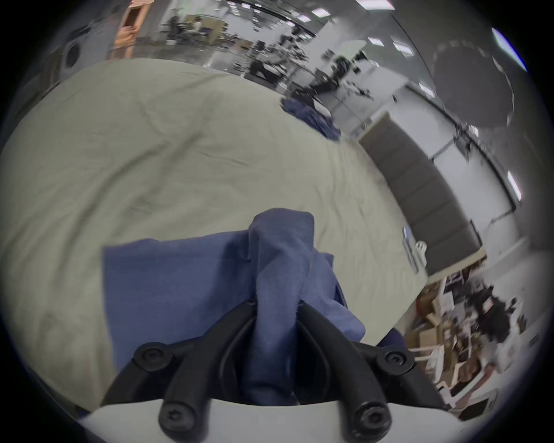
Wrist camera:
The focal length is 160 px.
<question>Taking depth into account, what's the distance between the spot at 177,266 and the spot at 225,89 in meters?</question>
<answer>0.591 meters</answer>
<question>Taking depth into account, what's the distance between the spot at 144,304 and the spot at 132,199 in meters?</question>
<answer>0.124 meters</answer>
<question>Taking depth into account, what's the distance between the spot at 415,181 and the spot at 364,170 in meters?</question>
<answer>0.439 meters</answer>
